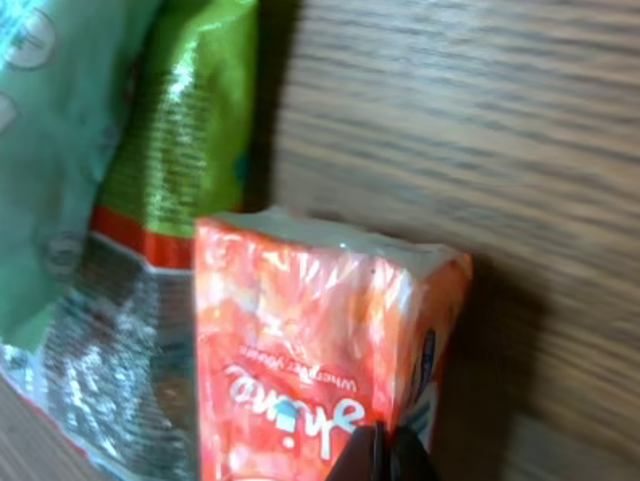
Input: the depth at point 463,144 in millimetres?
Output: 99
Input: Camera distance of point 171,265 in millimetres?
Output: 134
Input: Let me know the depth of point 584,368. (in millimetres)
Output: 89
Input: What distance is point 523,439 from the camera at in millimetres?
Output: 99
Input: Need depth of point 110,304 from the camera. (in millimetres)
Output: 147
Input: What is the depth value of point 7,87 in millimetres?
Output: 122
